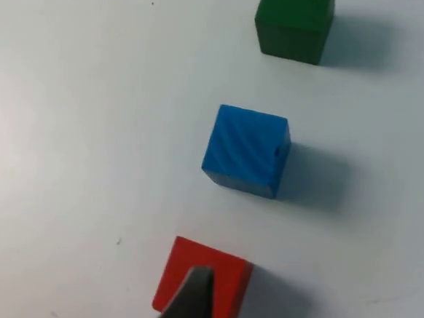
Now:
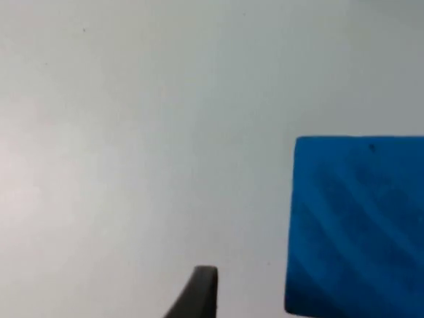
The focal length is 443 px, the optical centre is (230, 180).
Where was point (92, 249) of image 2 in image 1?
[105, 151]
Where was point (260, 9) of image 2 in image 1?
[224, 50]
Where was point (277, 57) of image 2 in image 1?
[227, 76]
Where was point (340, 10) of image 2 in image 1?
[262, 61]
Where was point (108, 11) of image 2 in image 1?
[141, 27]
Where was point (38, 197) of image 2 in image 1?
[77, 118]
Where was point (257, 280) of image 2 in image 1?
[192, 180]
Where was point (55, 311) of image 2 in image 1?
[75, 180]
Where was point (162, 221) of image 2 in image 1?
[148, 144]
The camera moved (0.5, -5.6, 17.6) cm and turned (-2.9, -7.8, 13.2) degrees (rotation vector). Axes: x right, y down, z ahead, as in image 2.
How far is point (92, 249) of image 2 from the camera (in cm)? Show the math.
Match in image 1: (105, 151)
Lens distortion: small
Corrected for the turn = (105, 151) rotated by (2.9, 7.8, -13.2) degrees = (162, 152)
Shift in y = 152 - 249 = -97 px
Pixels from centre = 152 - 180 = -28 px
Depth = (focal length × move down - pixels from centre × move ahead) / shift = (443 × (-5.6) - (-28) × 17.6) / (-97) = (-2480.8 - (-492.8)) / (-97) = -1988 / (-97) = 20.5 cm
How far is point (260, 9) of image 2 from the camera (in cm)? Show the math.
Match in image 1: (224, 50)
Lens distortion: small
Corrected for the turn = (224, 50) rotated by (2.9, 7.8, -13.2) degrees = (252, 23)
Shift in y = 23 - 9 = 14 px
Pixels from centre = 23 - 180 = -157 px
Depth = (focal length × move down - pixels from centre × move ahead) / shift = (443 × (-5.6) - (-157) × 17.6) / 14 = (-2480.8 - (-2763.2)) / 14 = 282.4 / 14 = 20.2 cm
